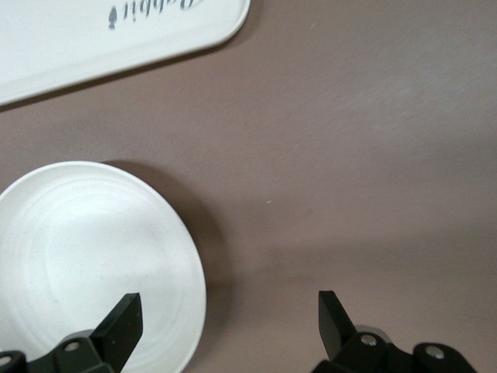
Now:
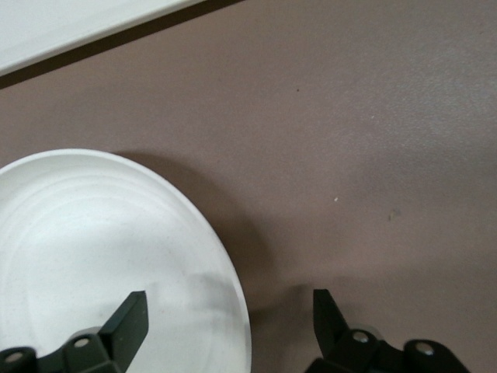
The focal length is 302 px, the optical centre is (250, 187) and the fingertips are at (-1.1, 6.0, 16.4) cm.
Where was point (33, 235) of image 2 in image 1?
[50, 219]
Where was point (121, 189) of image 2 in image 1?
[117, 189]
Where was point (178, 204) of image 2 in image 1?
[159, 203]
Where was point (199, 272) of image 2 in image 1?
[173, 249]
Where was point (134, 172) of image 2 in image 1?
[126, 178]
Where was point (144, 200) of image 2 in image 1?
[133, 197]
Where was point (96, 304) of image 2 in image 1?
[99, 270]
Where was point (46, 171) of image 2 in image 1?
[62, 174]
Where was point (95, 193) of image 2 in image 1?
[97, 191]
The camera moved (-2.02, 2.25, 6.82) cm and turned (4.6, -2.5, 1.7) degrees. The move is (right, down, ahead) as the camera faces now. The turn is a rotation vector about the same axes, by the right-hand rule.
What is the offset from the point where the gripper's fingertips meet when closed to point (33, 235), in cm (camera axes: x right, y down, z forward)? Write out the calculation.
Match in image 1: (50, 219)
Lens distortion: small
With the camera's turn undone = (50, 219) rotated by (-4.6, 2.5, -1.7) degrees = (67, 248)
Shift in x = 67 - 33 = 34 px
Pixels from centre = 67 - 250 = -183 px
Depth = (focal length * move right - pixels from centre * move ahead) / shift = (302 * (-2.02) - (-183) * 6.82) / 34 = (-610.04 - (-1248.06)) / 34 = 638.02 / 34 = 18.8 cm
Right of the camera ~ -13.7 cm
Down from the camera ~ 3.0 cm
Offset = (right, down, depth) - fingertips = (-13.7, 3.0, 18.8) - (-1.1, 6.0, 16.4) = (-12.6, -3.0, 2.4) cm
Between the fingers? no
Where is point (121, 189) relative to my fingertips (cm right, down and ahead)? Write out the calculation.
Match in image 1: (117, 189)
Lens distortion: small
With the camera's turn undone = (117, 189) rotated by (-4.6, 2.5, -1.7) degrees = (132, 217)
Shift in y = 217 - 189 = 28 px
Pixels from centre = 217 - 187 = 30 px
Depth = (focal length * move down - pixels from centre * move ahead) / shift = (302 * 2.25 - 30 * 6.82) / 28 = (679.5 - 204.6) / 28 = 474.9 / 28 = 17.0 cm
Right of the camera = (x - centre x) * depth / focal length = (121 - 250) * 17.0 / 302 = -7.3 cm
Down from the camera = (y - centre y) * depth / focal length = (189 - 187) * 17.0 / 302 = 0.1 cm
Offset = (right, down, depth) - fingertips = (-7.3, 0.1, 17.0) - (-1.1, 6.0, 16.4) = (-6.2, -5.9, 0.6) cm
Between the fingers? no
